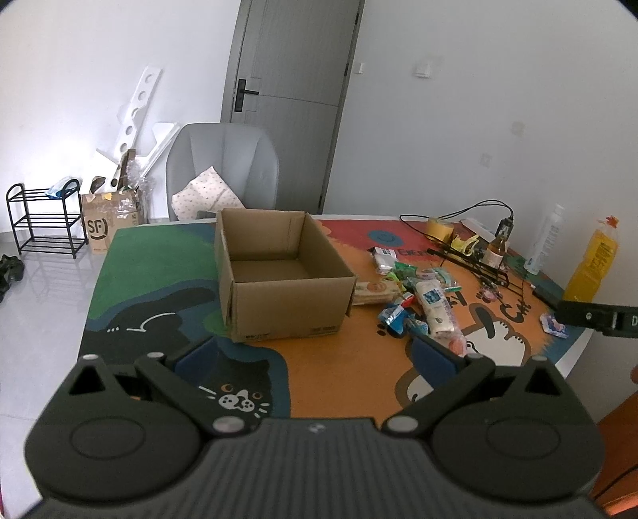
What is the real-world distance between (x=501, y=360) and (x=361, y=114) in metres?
1.835

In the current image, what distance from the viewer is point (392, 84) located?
4.834 feet

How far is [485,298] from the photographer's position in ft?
1.892

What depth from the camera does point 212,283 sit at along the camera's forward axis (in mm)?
466

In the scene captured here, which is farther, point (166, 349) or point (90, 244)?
point (90, 244)

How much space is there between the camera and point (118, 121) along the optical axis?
4.760 feet

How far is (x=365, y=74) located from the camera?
1711 millimetres

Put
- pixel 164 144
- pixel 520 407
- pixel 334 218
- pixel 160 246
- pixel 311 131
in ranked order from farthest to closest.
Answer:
1. pixel 311 131
2. pixel 164 144
3. pixel 334 218
4. pixel 160 246
5. pixel 520 407

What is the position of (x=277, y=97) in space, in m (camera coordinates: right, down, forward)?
(-0.265, -1.183, 1.824)

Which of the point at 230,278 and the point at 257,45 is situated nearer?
the point at 230,278

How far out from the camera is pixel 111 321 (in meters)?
0.344

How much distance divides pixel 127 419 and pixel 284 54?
2200 mm

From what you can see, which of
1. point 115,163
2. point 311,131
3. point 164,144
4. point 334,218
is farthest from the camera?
point 311,131

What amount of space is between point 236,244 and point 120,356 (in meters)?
0.279

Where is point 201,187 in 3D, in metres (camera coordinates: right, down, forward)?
(-0.453, -0.319, 1.094)

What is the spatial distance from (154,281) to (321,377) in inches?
12.20

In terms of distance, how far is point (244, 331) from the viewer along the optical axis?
356 millimetres

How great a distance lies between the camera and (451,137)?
115.9 centimetres

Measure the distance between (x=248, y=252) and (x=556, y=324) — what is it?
2.269 feet

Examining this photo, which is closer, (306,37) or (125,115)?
(125,115)

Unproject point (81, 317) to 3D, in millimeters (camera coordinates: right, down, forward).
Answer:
(-1212, 264, 1170)

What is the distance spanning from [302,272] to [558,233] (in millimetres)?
868

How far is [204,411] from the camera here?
63mm
